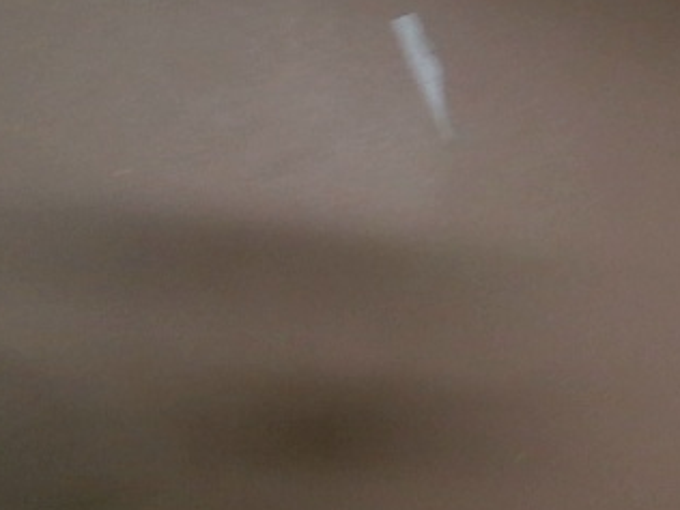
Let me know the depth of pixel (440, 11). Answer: It's roughly 347 millimetres from the lens.
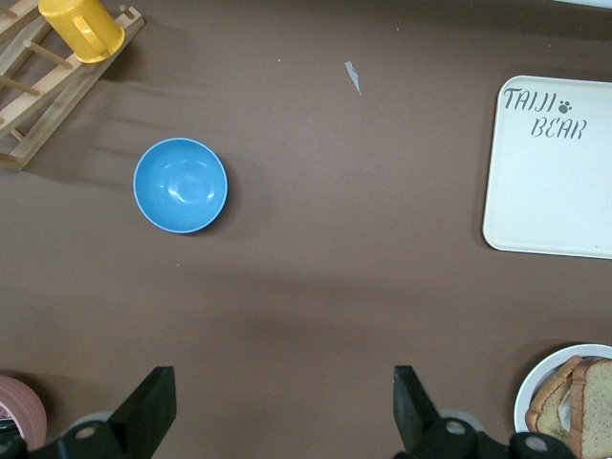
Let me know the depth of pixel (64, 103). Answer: It's roughly 547 millimetres from the lens.
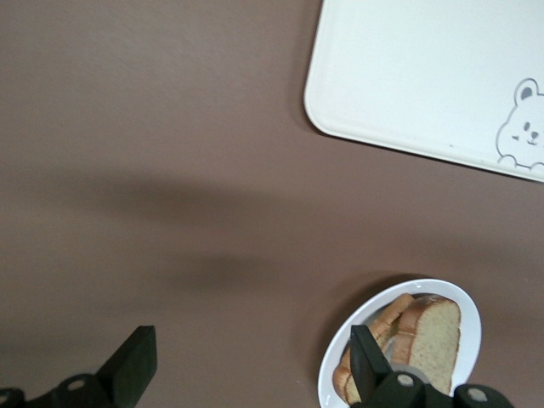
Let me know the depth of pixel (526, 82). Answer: It's roughly 372 millimetres from the lens.
